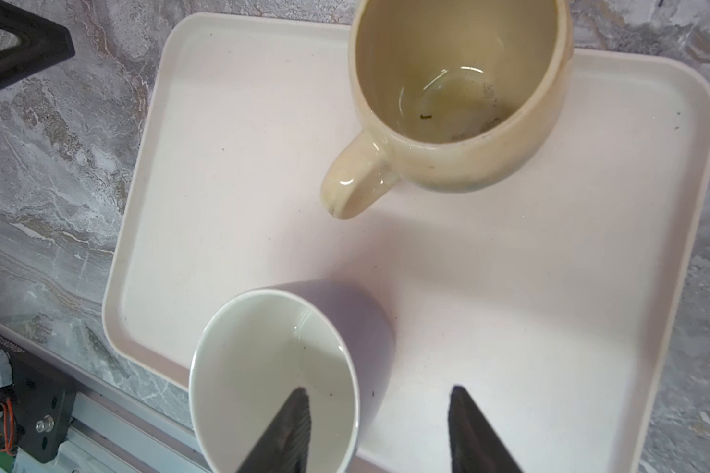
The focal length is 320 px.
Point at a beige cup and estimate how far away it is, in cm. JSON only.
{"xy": [461, 29], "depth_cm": 17.0}
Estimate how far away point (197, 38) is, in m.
0.276
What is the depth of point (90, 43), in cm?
32.0
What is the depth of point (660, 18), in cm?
18.6
